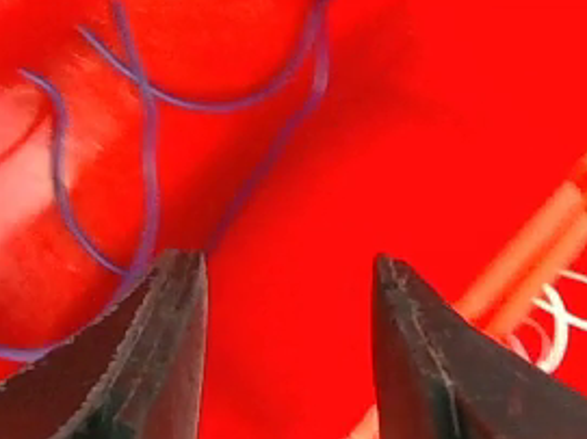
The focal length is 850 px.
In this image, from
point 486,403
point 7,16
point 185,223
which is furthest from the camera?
point 185,223

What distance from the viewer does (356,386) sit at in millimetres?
187

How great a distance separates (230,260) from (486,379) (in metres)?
0.144

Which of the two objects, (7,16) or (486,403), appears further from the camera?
(7,16)

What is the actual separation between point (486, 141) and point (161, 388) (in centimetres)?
13.5

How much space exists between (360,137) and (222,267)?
5.1cm

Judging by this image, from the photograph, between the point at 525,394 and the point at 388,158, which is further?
the point at 388,158

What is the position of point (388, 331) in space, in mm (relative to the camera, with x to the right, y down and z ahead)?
(13, 15, 116)

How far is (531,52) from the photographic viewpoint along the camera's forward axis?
0.690 ft

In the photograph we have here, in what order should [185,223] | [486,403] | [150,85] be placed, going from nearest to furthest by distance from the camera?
[486,403] → [150,85] → [185,223]

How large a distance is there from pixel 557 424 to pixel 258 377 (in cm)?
13.5

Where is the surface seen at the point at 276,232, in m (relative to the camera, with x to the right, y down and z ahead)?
(-0.005, 0.003, 0.226)

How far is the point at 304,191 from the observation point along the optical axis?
9.04 inches

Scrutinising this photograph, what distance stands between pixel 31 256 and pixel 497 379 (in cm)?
14.0

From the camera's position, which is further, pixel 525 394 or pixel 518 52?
pixel 518 52

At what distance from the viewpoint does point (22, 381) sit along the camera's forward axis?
0.089 m

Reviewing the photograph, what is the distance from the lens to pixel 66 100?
0.193m

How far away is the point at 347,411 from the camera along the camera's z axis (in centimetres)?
18.4

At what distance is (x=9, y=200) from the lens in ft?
0.636

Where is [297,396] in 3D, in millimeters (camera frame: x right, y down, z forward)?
(1, 40, 194)

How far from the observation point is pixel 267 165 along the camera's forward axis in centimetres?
23.5

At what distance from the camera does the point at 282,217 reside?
227 millimetres

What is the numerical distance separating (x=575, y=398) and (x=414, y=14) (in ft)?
0.557
